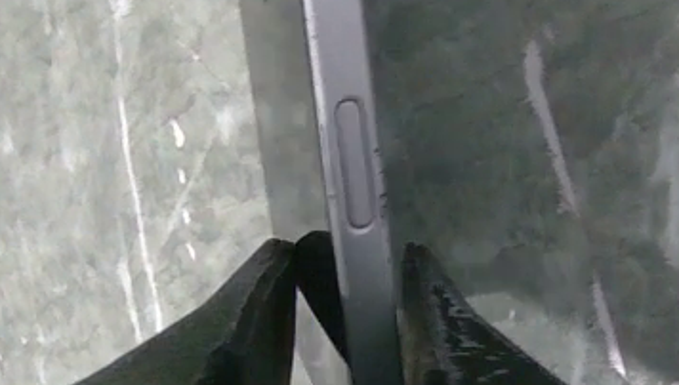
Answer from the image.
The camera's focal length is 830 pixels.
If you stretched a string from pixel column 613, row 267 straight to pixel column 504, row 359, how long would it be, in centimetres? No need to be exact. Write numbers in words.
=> Five centimetres.
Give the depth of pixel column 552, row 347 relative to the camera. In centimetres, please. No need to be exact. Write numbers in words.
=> Fifteen centimetres.
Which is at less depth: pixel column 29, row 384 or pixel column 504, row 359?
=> Pixel column 504, row 359.
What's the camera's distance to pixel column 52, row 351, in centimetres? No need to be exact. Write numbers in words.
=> Twenty-nine centimetres.
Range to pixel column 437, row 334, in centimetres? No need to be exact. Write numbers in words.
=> Ten centimetres.
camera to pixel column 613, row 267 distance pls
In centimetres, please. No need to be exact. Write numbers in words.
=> Thirteen centimetres.
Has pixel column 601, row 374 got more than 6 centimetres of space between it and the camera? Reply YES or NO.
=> YES.
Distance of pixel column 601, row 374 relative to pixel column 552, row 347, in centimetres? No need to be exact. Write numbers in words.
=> One centimetre.
